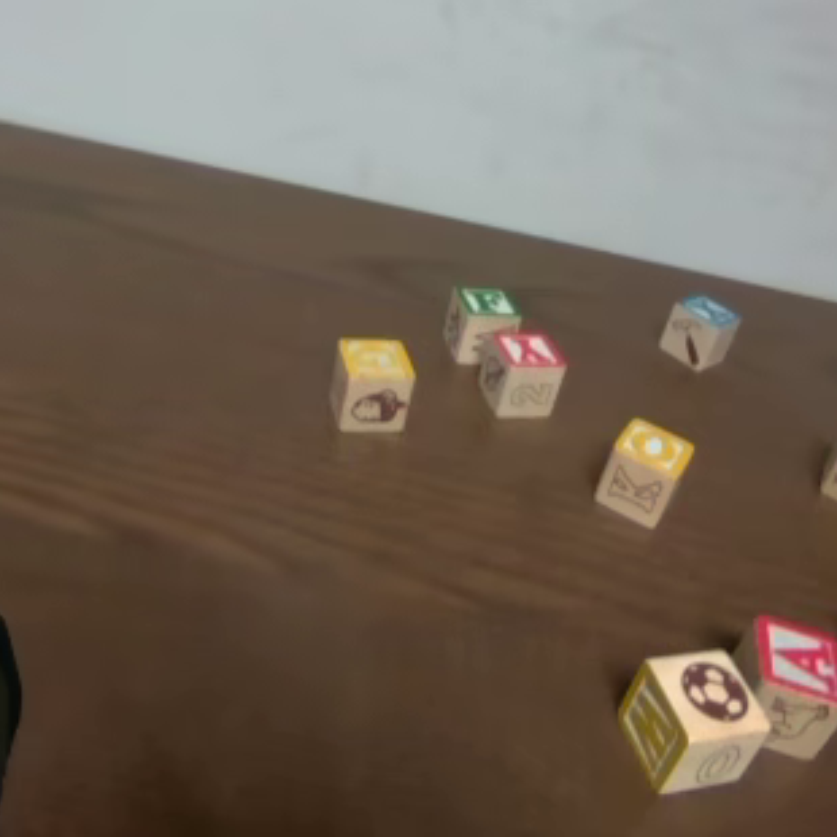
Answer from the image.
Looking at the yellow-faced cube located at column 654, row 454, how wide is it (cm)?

2.9 centimetres, roughly.

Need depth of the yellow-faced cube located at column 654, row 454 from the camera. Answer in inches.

Looks like 14.6 inches.

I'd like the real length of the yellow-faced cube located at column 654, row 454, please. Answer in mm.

Roughly 41 millimetres.

